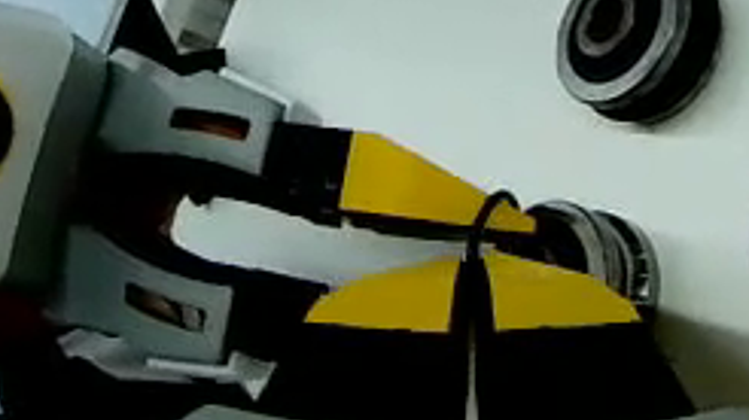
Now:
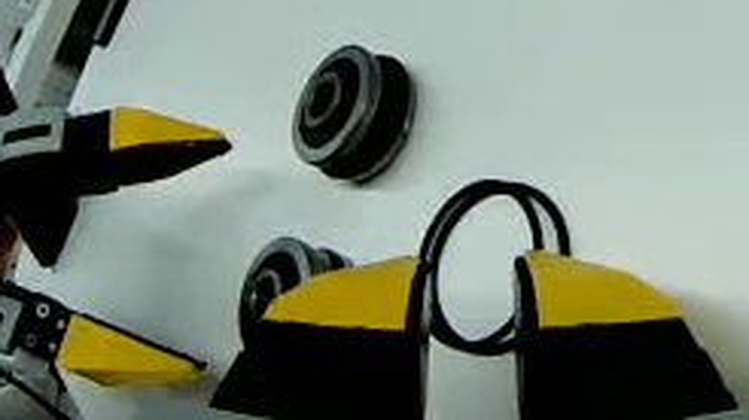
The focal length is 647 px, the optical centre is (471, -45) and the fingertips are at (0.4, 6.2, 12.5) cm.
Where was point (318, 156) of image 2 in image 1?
[605, 94]
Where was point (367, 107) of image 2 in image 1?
[675, 29]
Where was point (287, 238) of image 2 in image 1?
[558, 200]
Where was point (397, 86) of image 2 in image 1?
[705, 4]
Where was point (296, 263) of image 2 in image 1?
[575, 229]
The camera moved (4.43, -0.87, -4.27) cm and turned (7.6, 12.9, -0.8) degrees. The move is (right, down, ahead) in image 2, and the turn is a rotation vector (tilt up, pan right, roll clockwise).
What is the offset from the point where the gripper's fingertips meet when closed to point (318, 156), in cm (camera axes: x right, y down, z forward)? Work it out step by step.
Same point in image 1: (605, 94)
Lens distortion: too large to triangulate
Depth ≈ 18.5 cm
Right of the camera ≈ -4.6 cm
Down from the camera ≈ 6.1 cm
Offset = (right, down, depth) - fingertips = (-4.6, 6.1, 18.5) - (0.4, 6.2, 12.5) = (-5.0, -0.1, 6.0) cm
Between the fingers? no
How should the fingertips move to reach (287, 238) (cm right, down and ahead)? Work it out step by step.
Same point in image 1: (558, 200)
Lens distortion: too large to triangulate
Depth ≈ 17.3 cm
Right of the camera ≈ -5.4 cm
Down from the camera ≈ 8.4 cm
Offset = (right, down, depth) - fingertips = (-5.4, 8.4, 17.3) - (0.4, 6.2, 12.5) = (-5.8, 2.2, 4.8) cm
Between the fingers? no
